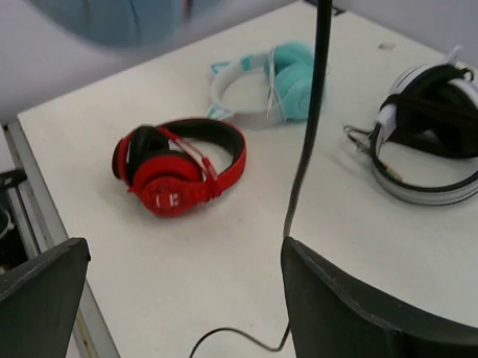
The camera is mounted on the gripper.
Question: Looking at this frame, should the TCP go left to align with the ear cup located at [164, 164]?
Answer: Yes.

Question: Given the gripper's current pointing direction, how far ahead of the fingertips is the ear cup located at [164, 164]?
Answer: 26.5cm or so.

